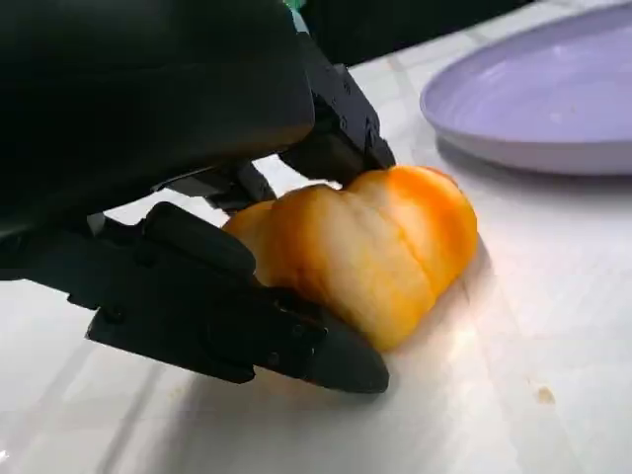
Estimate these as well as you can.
From the viewpoint of this photo, the bread at (370, 247) is 11.5 cm away.
The plate at (553, 99) sits 22.2 cm from the camera.
The 3D distance between point (437, 346) and point (459, 384) comes to 1.5 cm.
Between the plate at (553, 99) and the bread at (370, 247), the distance is 18.1 cm.
Measured from the camera, the closer of point (541, 300) and point (492, 25) is point (541, 300).
